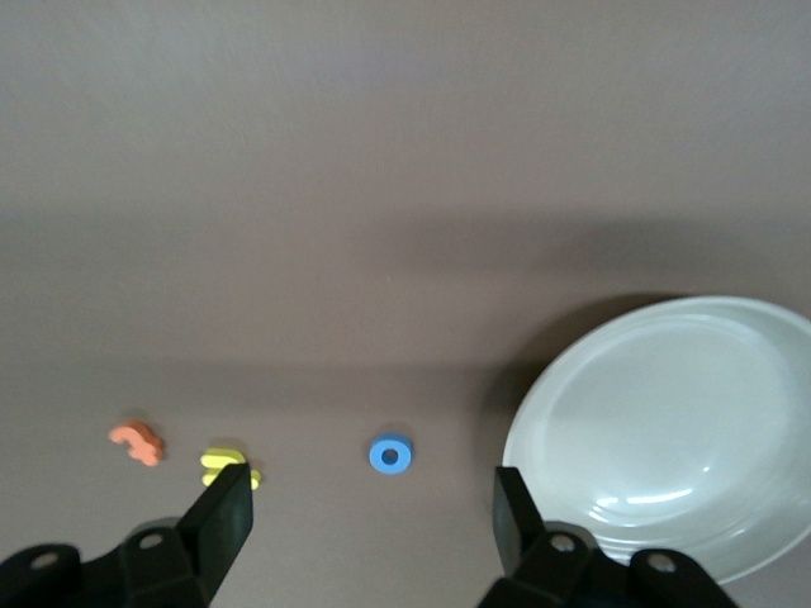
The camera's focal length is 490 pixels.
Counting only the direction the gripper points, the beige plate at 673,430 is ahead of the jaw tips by 125 mm.
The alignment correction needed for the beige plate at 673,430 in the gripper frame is 171 mm right and 30 mm down.
